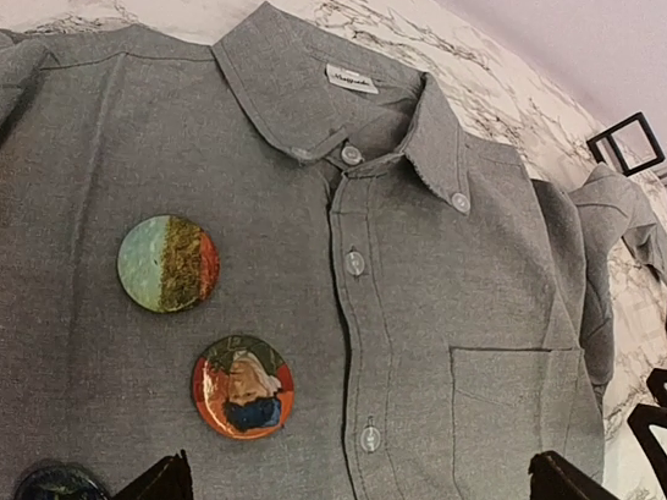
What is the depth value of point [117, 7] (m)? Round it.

About 0.19 m

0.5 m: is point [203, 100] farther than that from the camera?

No

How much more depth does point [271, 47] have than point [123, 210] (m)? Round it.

About 0.05 m

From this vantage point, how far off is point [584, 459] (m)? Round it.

About 0.24 m

